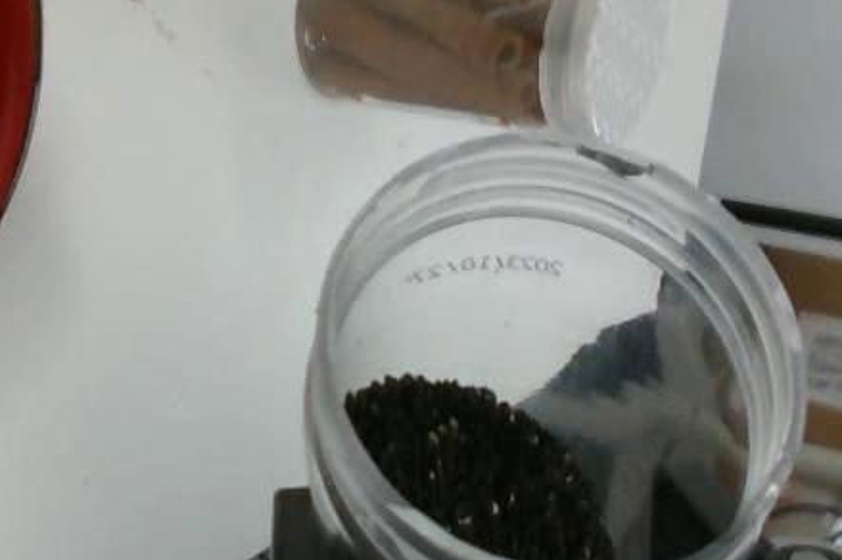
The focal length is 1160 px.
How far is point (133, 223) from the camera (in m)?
0.394
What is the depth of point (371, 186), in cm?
50.3
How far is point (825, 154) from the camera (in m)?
1.065
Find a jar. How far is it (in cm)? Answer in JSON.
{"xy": [524, 33], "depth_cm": 38.4}
